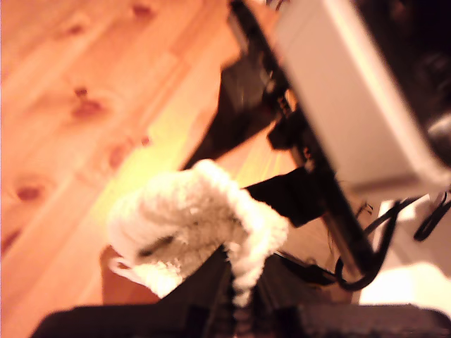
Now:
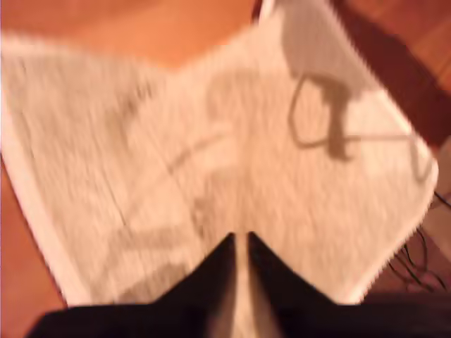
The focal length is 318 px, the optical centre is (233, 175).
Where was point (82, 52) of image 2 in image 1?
[40, 295]
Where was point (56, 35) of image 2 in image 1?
[23, 293]
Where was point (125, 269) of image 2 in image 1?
out of view
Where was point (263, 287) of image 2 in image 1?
on the gripper
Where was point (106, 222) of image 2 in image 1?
out of view
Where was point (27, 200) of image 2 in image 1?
out of view
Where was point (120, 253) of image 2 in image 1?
out of view
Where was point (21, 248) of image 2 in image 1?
out of view
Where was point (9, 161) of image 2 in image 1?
out of view
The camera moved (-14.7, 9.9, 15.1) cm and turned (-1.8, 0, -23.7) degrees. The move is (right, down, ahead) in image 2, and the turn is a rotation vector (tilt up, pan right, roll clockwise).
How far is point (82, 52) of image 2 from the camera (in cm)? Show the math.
Same point in image 1: (40, 295)
Lens distortion: small
With the camera's turn undone = (40, 295) rotated by (1.8, 0, 23.7) degrees = (12, 197)
Disparity in y = 197 - 52 = 145 px
Pixels from centre = 197 - 175 = 22 px
Depth = (focal length * move down - pixels from centre * move ahead) / disparity = (318 * 9.9 - 22 * 15.1) / 145 = (3148.2 - 332.2) / 145 = 2816 / 145 = 19.4 cm
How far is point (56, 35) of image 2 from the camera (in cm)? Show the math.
Same point in image 1: (23, 293)
Lens distortion: small
With the camera's turn undone = (23, 293) rotated by (1.8, 0, 23.7) degrees = (-3, 189)
Disparity in y = 189 - 35 = 154 px
Pixels from centre = 189 - 175 = 14 px
Depth = (focal length * move down - pixels from centre * move ahead) / disparity = (318 * 9.9 - 14 * 15.1) / 154 = (3148.2 - 211.4) / 154 = 2936.8 / 154 = 19.1 cm
